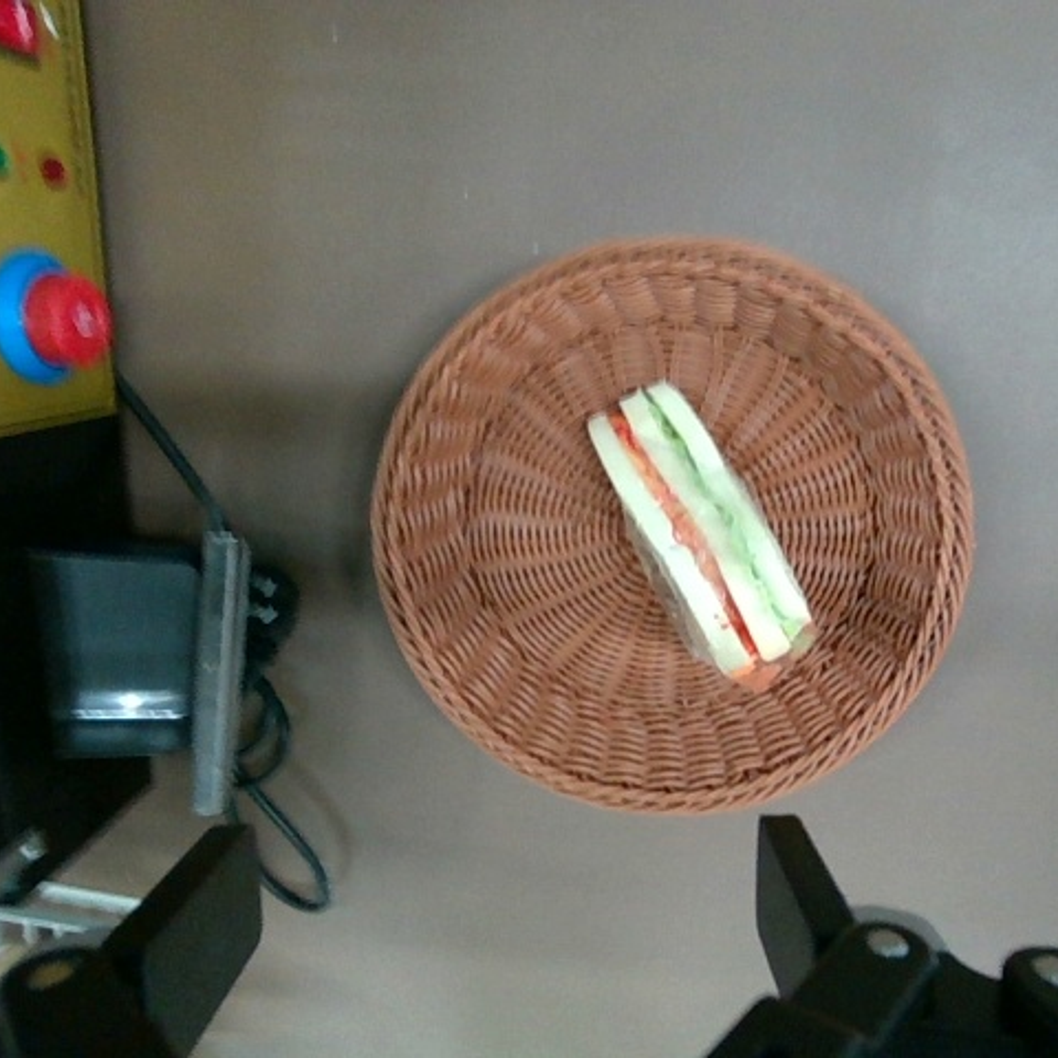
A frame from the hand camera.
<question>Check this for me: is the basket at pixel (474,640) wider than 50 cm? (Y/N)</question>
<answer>N.</answer>
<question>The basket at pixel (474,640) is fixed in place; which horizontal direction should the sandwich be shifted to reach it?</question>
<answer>Left.</answer>
